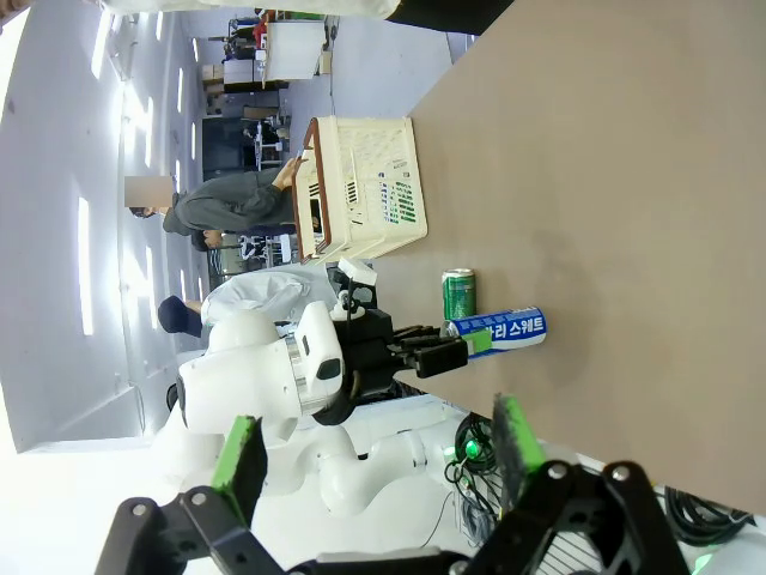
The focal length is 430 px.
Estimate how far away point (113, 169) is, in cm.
347.0
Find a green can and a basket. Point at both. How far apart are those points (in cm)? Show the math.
Green can: at (459, 282), depth ≈ 66.7 cm
Basket: at (357, 179), depth ≈ 79.1 cm
Gap in the image plane ≈ 25.8 cm
Depth gap = 79.1 − 66.7 = 12.4 cm
Total distance = √(gap in the image plane² + depth gap²) = √(25.8² + 12.4²) = 28.6 cm
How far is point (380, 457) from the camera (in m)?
0.955
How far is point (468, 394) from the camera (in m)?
0.749
